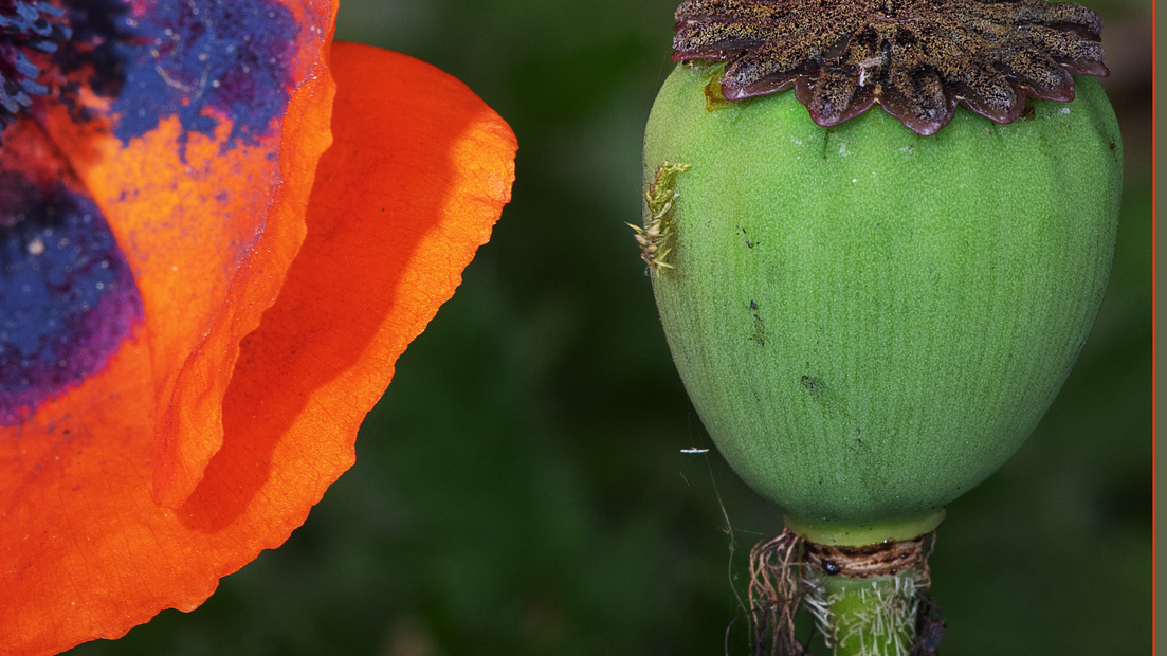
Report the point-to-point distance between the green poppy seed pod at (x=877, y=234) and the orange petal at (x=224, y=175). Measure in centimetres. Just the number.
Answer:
5
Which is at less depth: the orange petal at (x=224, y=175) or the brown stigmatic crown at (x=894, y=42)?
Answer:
brown stigmatic crown
